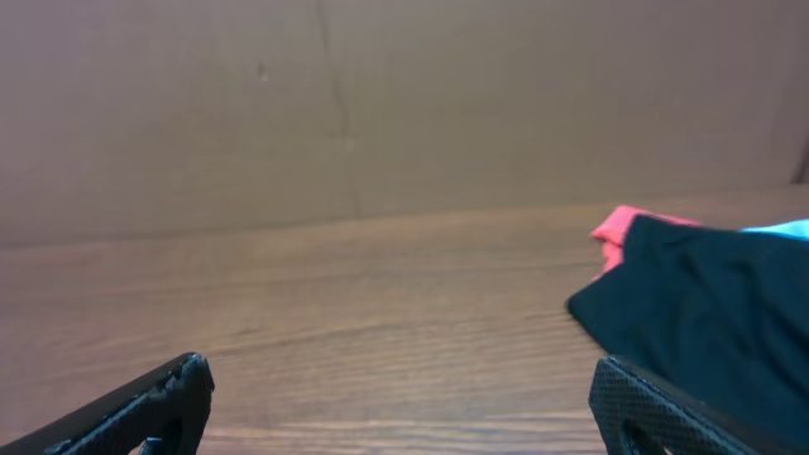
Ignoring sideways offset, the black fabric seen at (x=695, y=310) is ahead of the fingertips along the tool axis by 23 cm.
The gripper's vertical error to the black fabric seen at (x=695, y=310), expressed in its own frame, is 15 cm down.
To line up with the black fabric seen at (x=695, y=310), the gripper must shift right.
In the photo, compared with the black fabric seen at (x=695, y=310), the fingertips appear lower.
